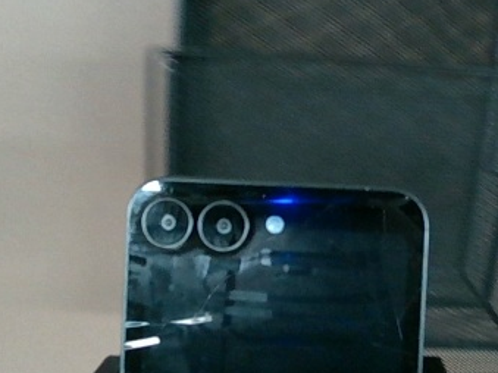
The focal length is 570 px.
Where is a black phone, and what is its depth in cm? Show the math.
Position in the image: (276, 295)
Endpoints: (122, 345), (421, 359)
Size in pixels = √((421 - 122)² + (359 - 345)²) = 299 px
Actual size ≈ 7.4 cm
Depth = focal length · actual size / size in pixels = 570 · 7.4 / 299 = 14.1 cm
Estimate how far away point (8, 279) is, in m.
0.477
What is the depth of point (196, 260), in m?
0.140
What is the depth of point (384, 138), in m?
0.476
